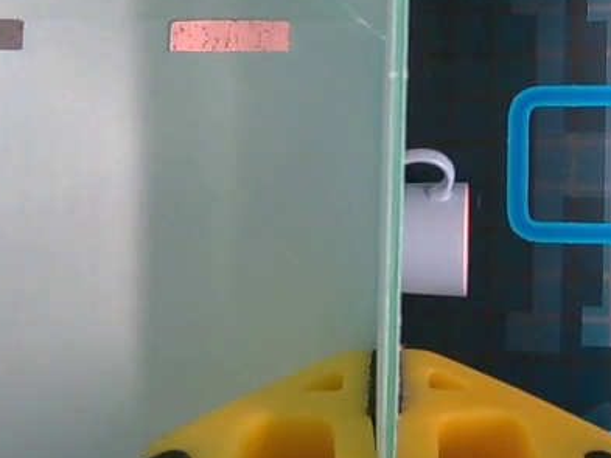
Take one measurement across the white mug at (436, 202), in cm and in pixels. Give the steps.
Actual span ≈ 10.1 cm
Endpoints: (434, 294), (438, 151)
Span in the image = √((438 − 434)² + (294 − 151)²) = 143 px
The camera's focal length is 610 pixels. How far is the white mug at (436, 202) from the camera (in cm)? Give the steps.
Distance from the camera = focal length × actual span / span in the image = 610 × 10.1 / 143 = 43.1 cm
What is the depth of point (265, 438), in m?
0.07
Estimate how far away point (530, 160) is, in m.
0.52
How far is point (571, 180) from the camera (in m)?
0.51
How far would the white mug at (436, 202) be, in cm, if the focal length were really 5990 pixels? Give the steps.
Distance from the camera = focal length × actual span / span in the image = 5990 × 10.1 / 143 = 423.1 cm
